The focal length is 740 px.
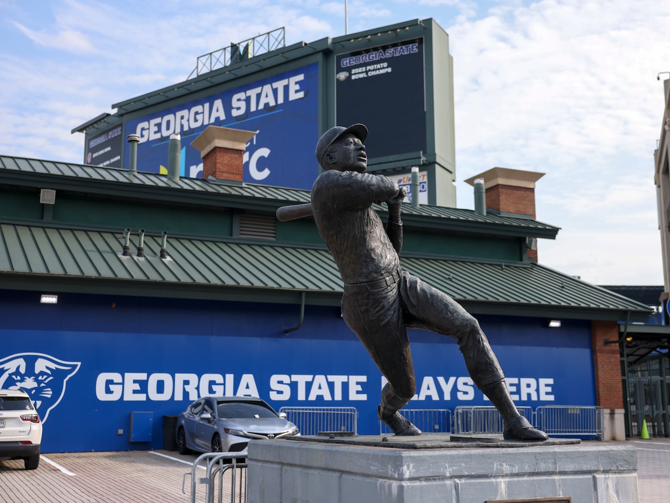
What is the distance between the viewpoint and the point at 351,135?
628 cm

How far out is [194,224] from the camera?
22.2 meters

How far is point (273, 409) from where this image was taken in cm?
1769

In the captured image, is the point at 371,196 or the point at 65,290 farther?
the point at 65,290

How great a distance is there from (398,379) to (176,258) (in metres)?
14.5

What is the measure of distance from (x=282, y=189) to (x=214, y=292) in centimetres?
761

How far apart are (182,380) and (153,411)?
102 cm

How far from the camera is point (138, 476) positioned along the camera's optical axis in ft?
44.5

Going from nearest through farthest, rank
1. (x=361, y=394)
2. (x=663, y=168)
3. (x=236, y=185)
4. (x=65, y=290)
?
(x=65, y=290), (x=361, y=394), (x=236, y=185), (x=663, y=168)

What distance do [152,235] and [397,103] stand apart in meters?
16.8

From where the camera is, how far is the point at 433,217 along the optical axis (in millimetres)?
24727

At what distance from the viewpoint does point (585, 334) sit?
23.6m

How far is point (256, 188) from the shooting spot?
24.8 meters

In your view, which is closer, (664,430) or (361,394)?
(361,394)

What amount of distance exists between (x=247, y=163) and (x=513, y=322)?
2150 cm

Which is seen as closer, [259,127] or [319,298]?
[319,298]

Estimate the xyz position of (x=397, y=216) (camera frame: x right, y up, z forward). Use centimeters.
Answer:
(54, 30, 638)

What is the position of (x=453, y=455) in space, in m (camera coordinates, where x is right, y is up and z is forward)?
(0.76, -1.31, 4.76)

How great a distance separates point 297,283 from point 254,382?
2780mm

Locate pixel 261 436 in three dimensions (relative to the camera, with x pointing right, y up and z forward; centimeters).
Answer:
(-147, -370, 1482)

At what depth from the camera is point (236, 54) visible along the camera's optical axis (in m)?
44.0

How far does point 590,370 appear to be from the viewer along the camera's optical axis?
2323 cm

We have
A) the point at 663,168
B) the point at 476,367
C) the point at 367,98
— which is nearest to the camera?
the point at 476,367
